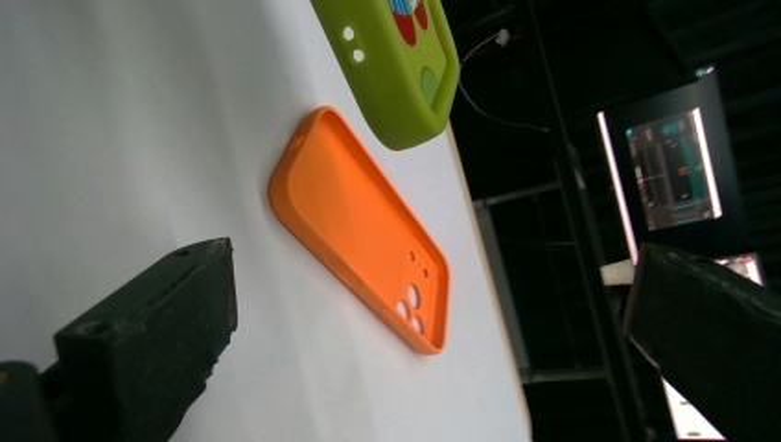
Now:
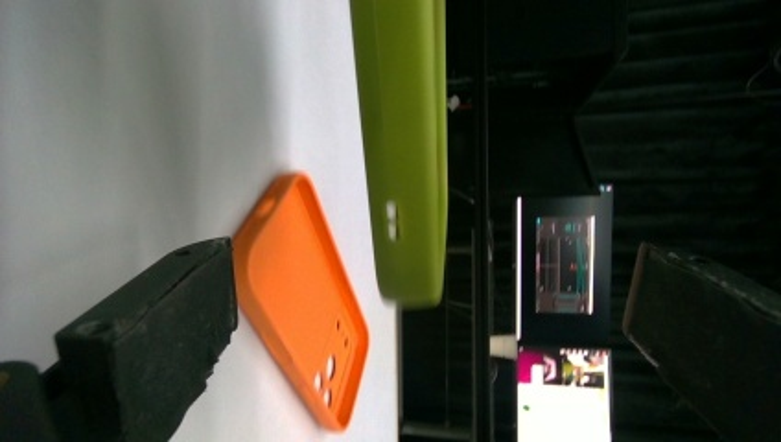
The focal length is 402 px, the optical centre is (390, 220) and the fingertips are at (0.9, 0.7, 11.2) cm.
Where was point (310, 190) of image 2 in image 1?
[340, 120]
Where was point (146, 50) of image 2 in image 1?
out of view
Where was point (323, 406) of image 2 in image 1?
[413, 331]
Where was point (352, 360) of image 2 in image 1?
[436, 289]
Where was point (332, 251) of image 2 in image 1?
[381, 179]
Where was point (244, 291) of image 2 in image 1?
[291, 218]
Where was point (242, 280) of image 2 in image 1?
[285, 208]
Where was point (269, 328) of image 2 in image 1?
[332, 255]
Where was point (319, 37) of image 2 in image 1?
out of view
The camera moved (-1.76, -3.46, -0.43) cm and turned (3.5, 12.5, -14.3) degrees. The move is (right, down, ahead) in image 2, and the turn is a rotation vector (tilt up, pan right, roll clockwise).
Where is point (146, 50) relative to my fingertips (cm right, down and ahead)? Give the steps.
Match in image 1: out of view, so can't triangulate
Estimated depth ~ 12.7 cm
Right of the camera = (x - centre x) * depth / focal length = (146 - 390) * 12.7 / 402 = -7.7 cm
Down from the camera = (y - centre y) * depth / focal length = (50 - 220) * 12.7 / 402 = -5.4 cm
Offset = (right, down, depth) - fingertips = (-7.7, -5.4, 12.7) - (0.9, 0.7, 11.2) = (-8.6, -6.1, 1.5) cm
Would closing now pinch that exact spot? no
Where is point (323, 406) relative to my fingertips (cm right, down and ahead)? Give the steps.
Match in image 1: (413, 331)
Lens distortion: small
Corrected for the turn = (413, 331) rotated by (-3.5, -12.5, 14.3) degrees = (293, 351)
Shift in y = 351 - 406 = -55 px
Pixels from centre = 351 - 220 = 131 px
Depth = (focal length * move down - pixels from centre * move ahead) / shift = (402 * (-3.46) - 131 * (-0.43)) / (-55) = (-1390.92 - (-56.33)) / (-55) = -1334.59 / (-55) = 24.3 cm
Right of the camera = (x - centre x) * depth / focal length = (323 - 390) * 24.3 / 402 = -4.1 cm
Down from the camera = (y - centre y) * depth / focal length = (406 - 220) * 24.3 / 402 = 11.2 cm
Offset = (right, down, depth) - fingertips = (-4.1, 11.2, 24.3) - (0.9, 0.7, 11.2) = (-5.0, 10.5, 13.1) cm
Would closing now pinch that exact spot? no
